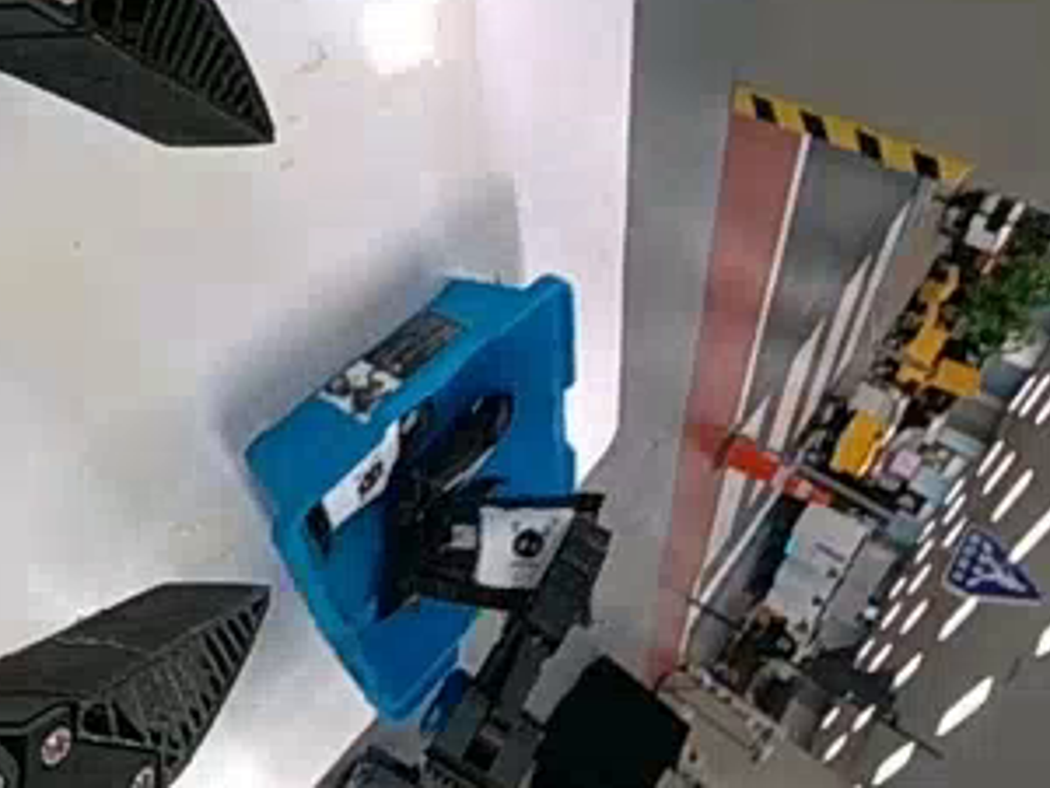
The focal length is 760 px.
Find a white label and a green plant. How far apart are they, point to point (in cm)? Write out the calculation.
White label: at (523, 534), depth ≈ 50.0 cm
Green plant: at (1027, 278), depth ≈ 909.6 cm
Difference across the image ≈ 593.9 cm
Depth difference = 909.6 - 50.0 = 859.6 cm
Total distance = √(difference across the image² + depth difference²) = √(593.9² + 859.6²) = 1044.8 cm
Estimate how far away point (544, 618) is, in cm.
45.9
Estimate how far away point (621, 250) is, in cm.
69.7
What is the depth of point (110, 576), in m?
0.384
